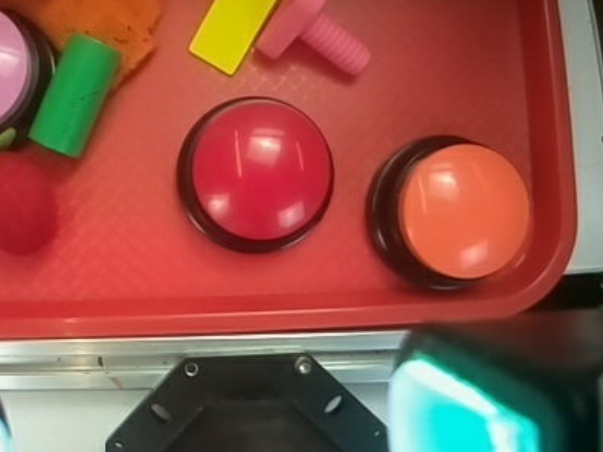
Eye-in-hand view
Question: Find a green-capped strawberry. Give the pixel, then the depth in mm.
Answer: No green-capped strawberry visible

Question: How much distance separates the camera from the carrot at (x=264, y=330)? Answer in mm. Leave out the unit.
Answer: Not in frame

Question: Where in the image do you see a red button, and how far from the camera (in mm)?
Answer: (x=258, y=171), 255 mm

